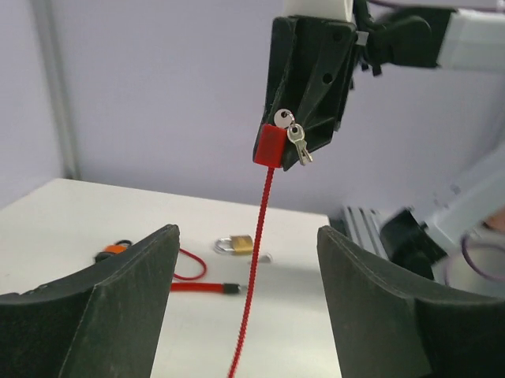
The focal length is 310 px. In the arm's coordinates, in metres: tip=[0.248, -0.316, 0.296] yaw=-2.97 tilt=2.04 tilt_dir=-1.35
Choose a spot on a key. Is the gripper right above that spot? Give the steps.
Key: at (295, 130)
Where the gripper would land: below the image
Offset right in the image ≈ 0.033 m
Offset up in the image ≈ 0.108 m
Image right, in the arm's axes = (cos(yaw), sin(yaw)) = (cos(-2.97), sin(-2.97)) = (-0.985, -0.171)
Image up, in the arm's axes = (-sin(yaw), cos(yaw)) = (0.171, -0.985)
Move = offset right × image right + offset up × image up = 0.033 × (-0.985, -0.171) + 0.108 × (0.171, -0.985) = (-0.014, -0.112) m
Goal = tip + move = (0.248, -0.316) + (-0.014, -0.112) = (0.234, -0.428) m
Length of the move = √((-0.014)² + (-0.112)²) = 0.113 m
Lined up (within 0.02 m)? 0.113 ≥ 0.02, so no
